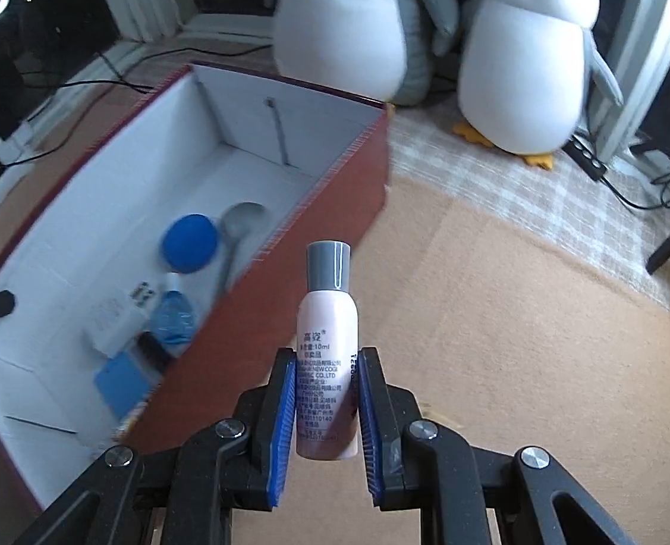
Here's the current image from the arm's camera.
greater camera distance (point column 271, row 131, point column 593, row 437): point column 271, row 131
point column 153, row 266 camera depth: 0.28 m
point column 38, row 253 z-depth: 0.21 m
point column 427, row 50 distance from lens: 0.30 m
